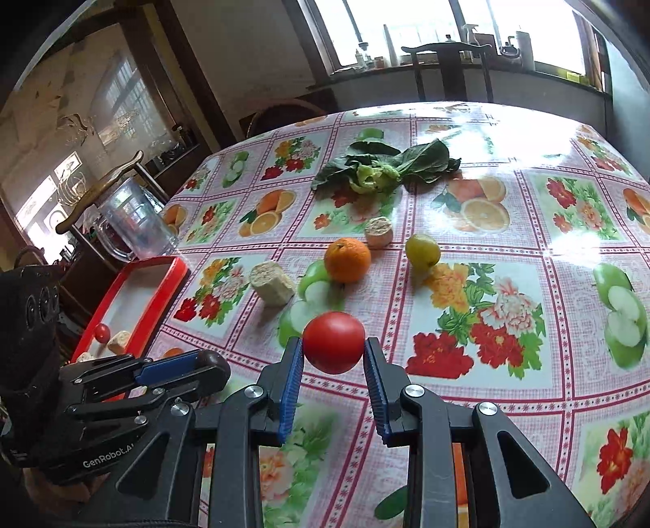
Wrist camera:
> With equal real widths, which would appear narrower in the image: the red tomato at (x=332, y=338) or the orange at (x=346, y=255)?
The orange
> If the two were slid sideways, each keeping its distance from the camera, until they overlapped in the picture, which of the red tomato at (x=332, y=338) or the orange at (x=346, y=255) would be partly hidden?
The orange
